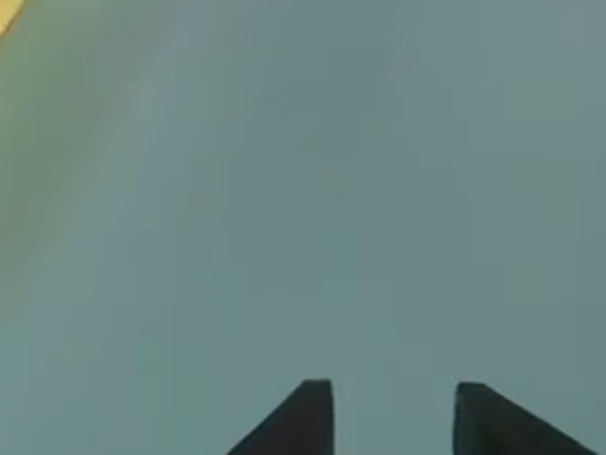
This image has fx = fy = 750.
pixel column 308, row 244 z distance from camera (centimetres):
37.0
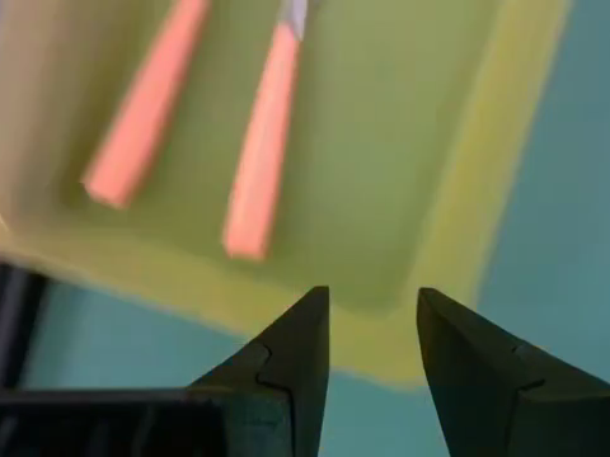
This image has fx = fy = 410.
pixel column 392, row 128 z distance from camera (centimetres):
20.2
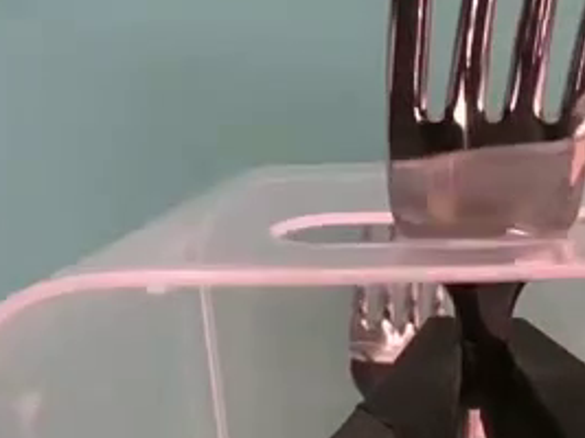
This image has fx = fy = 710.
pixel column 489, row 320 z distance from camera (centimetres):
9.6
